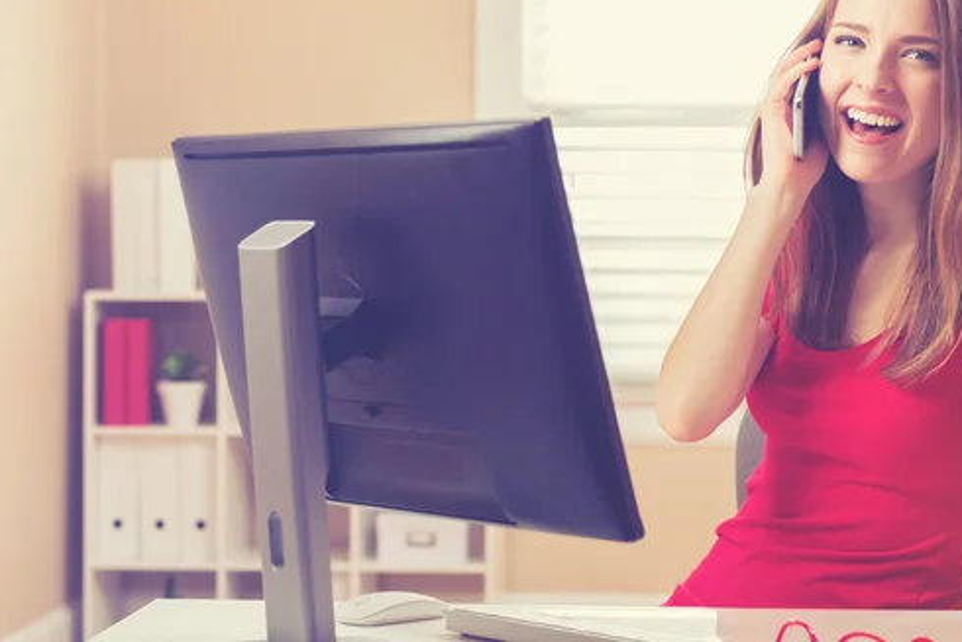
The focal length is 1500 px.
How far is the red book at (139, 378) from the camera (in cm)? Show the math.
Opposite edges: (139, 317), (138, 425)
Actual span ≈ 25.6 cm
Span in pixels = √((139 - 138)² + (425 - 317)²) = 108 px
Distance = focal length × actual span / span in pixels = 1500 × 25.6 / 108 = 355.6 cm
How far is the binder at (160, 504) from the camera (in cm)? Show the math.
Opposite edges: (160, 442), (159, 566)
Actual span ≈ 29.3 cm
Span in pixels = √((160 - 159)² + (566 - 442)²) = 124 px
Distance = focal length × actual span / span in pixels = 1500 × 29.3 / 124 = 354.4 cm
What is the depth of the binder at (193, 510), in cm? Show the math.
Opposite edges: (196, 440), (196, 566)
Actual span ≈ 29.6 cm
Span in pixels = 566 - 440 = 126 px
Distance = focal length × actual span / span in pixels = 1500 × 29.6 / 126 = 352.4 cm
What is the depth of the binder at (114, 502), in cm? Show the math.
Opposite edges: (118, 440), (116, 566)
Actual span ≈ 29.6 cm
Span in pixels = √((118 - 116)² + (566 - 440)²) = 126 px
Distance = focal length × actual span / span in pixels = 1500 × 29.6 / 126 = 352.4 cm
